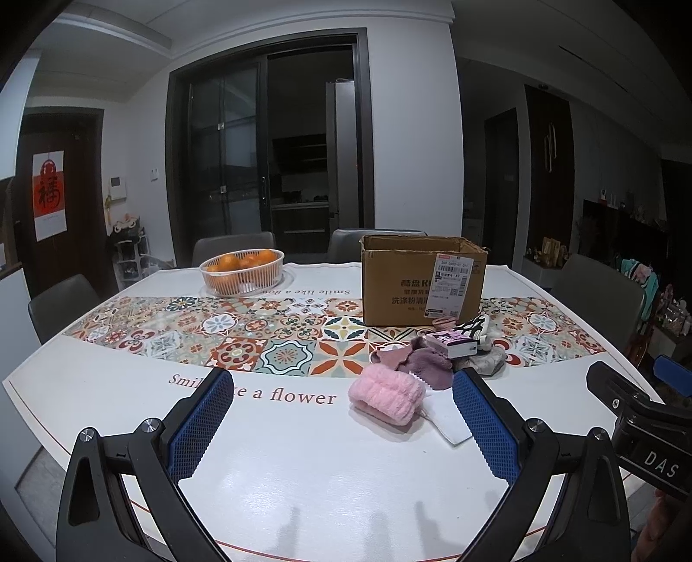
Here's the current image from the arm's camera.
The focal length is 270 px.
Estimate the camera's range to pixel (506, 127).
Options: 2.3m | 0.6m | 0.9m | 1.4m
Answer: 2.3m
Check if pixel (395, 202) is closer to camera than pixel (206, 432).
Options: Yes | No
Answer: No
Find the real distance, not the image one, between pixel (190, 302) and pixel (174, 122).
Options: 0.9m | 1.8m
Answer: 1.8m
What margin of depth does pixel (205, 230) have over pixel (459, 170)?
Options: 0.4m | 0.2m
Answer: 0.4m
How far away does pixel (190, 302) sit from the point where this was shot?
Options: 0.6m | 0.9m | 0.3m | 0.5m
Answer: 0.6m
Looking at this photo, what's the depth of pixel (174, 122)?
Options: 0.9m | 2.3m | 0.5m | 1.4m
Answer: 1.4m
